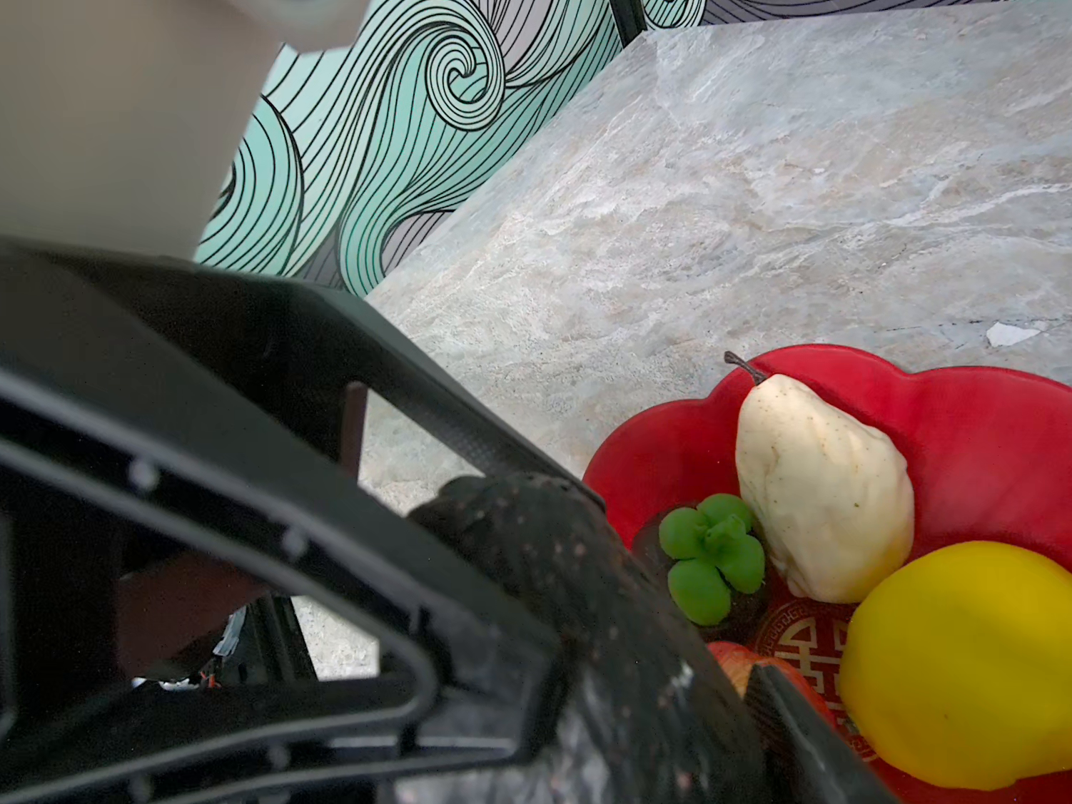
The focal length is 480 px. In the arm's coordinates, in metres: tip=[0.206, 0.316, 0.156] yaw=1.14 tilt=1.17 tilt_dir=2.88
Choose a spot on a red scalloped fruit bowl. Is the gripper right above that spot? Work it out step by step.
Red scalloped fruit bowl: at (1033, 470)
Spot straight below the gripper: (716, 763)
Error right in the image ≈ 0.142 m
Error up in the image ≈ 0.079 m
Image right, in the arm's axes = (cos(yaw), sin(yaw)) = (cos(1.14), sin(1.14)) = (0.418, 0.909)
Image up, in the arm's axes = (-sin(yaw), cos(yaw)) = (-0.909, 0.418)
Move = error right * image right + error up * image up = 0.142 * (0.418, 0.909) + 0.079 * (-0.909, 0.418) = (-0.012, 0.162) m
Goal = tip + move = (0.206, 0.316) + (-0.012, 0.162) = (0.194, 0.478) m
Length of the move = sqrt((-0.012)^2 + 0.162^2) = 0.162 m
Lined up (within 0.02 m)? 0.162 >= 0.02, so no
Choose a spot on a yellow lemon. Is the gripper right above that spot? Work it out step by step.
Yellow lemon: at (986, 663)
Spot straight below the gripper: (716, 763)
Error right in the image ≈ 0.094 m
Error up in the image ≈ 0.016 m
Image right, in the arm's axes = (cos(yaw), sin(yaw)) = (cos(1.14), sin(1.14)) = (0.418, 0.909)
Image up, in the arm's axes = (-sin(yaw), cos(yaw)) = (-0.909, 0.418)
Move = error right * image right + error up * image up = 0.094 * (0.418, 0.909) + 0.016 * (-0.909, 0.418) = (0.025, 0.092) m
Goal = tip + move = (0.206, 0.316) + (0.025, 0.092) = (0.231, 0.408) m
Length of the move = sqrt(0.025^2 + 0.092^2) = 0.095 m
Lined up (within 0.02 m)? 0.095 >= 0.02, so no
